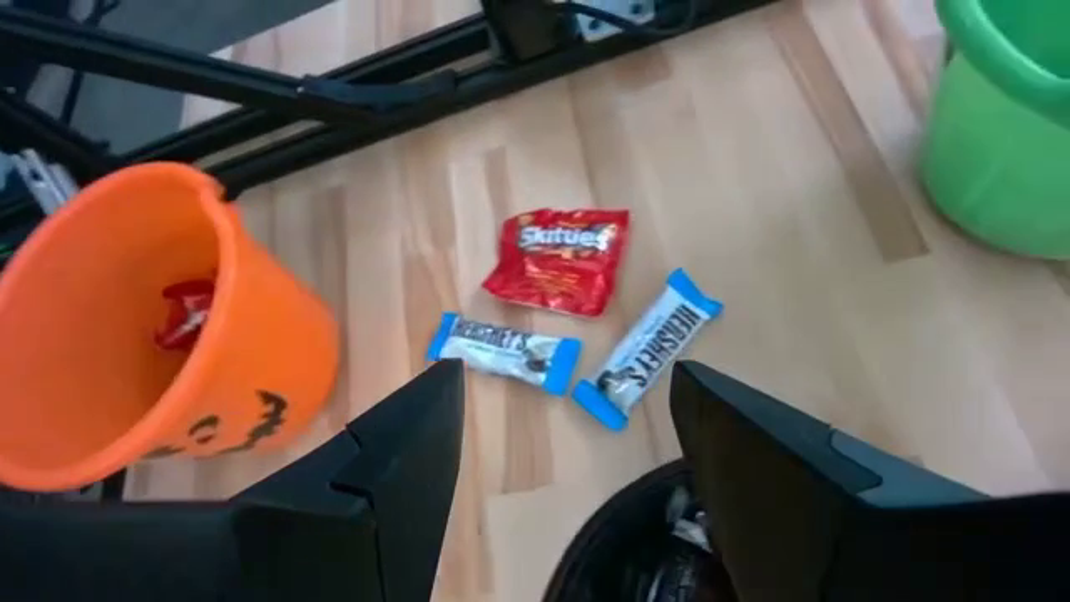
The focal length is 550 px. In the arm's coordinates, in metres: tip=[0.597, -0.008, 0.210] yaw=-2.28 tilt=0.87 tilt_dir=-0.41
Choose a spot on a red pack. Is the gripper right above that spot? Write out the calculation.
Red pack: at (559, 244)
Where the gripper would land: (649, 461)
Gap right in the picture ≈ -0.056 m
Gap up in the picture ≈ 0.150 m
Picture right, in the arm's axes = (cos(yaw), sin(yaw)) = (cos(-2.28), sin(-2.28)) = (-0.651, -0.759)
Picture up, in the arm's axes = (-sin(yaw), cos(yaw)) = (0.759, -0.651)
Move = gap right · picture right + gap up · picture up = -0.056 · (-0.651, -0.759) + 0.150 · (0.759, -0.651) = (0.150, -0.055) m
Goal = tip + move = (0.597, -0.008) + (0.150, -0.055) = (0.747, -0.063) m
Distance to move = √(0.150² + (-0.055)²) = 0.160 m
Lined up (within 0.02 m)? 0.160 ≥ 0.02, so no
